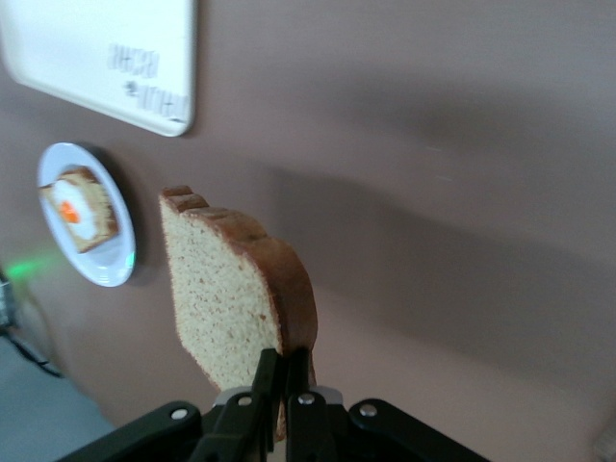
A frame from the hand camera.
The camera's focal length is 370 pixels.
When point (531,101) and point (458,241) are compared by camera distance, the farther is point (458,241).
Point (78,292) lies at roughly 28.0 inches from the camera.
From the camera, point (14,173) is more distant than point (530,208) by 16.2 inches.
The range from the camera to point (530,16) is 9.3 inches.
